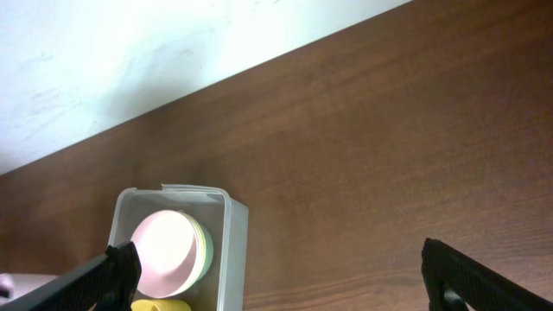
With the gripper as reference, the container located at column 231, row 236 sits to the left.
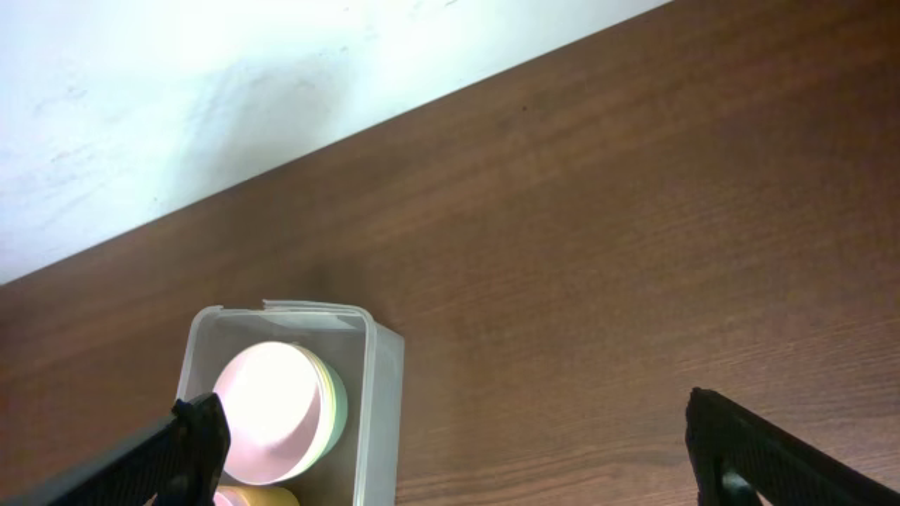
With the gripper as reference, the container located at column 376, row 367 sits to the left.
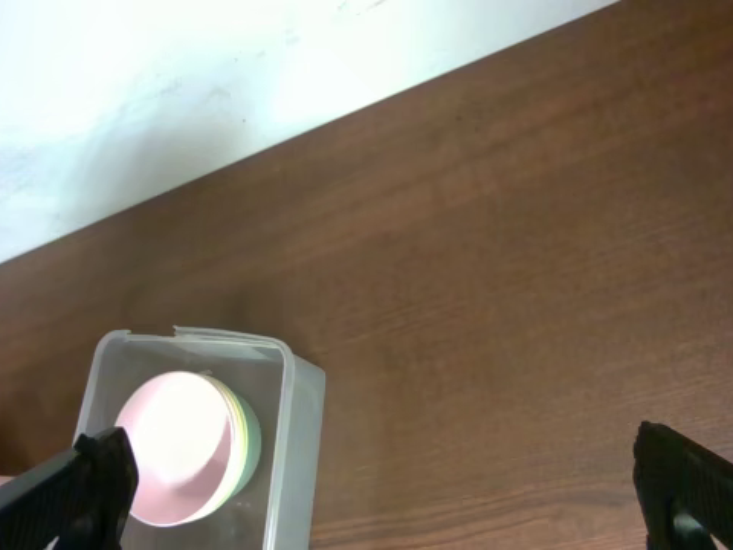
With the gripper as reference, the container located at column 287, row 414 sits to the left.
